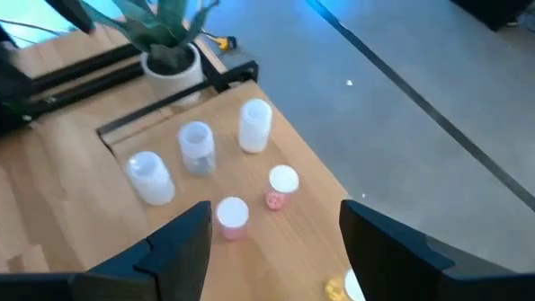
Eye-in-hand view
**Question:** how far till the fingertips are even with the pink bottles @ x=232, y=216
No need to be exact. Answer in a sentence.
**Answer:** The gripper's remaining advance to be level with the pink bottles @ x=232, y=216 is 12 centimeters.

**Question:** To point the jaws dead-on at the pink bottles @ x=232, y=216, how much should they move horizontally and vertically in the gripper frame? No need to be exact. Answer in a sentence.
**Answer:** The planar move that aligns the end effector with the pink bottles @ x=232, y=216 is 3 centimeters left and 7 centimeters down.

